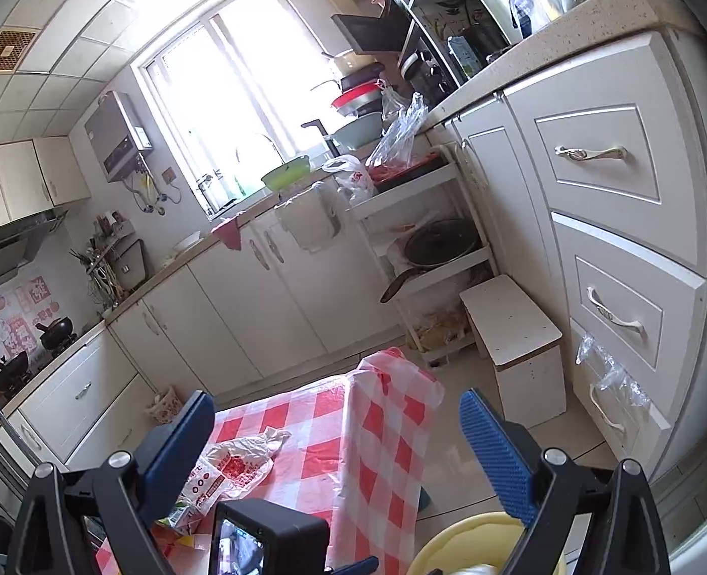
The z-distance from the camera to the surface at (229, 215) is 168 centimetres.
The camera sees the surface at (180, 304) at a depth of 130 centimetres.
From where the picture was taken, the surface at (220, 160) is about 166 centimetres away.
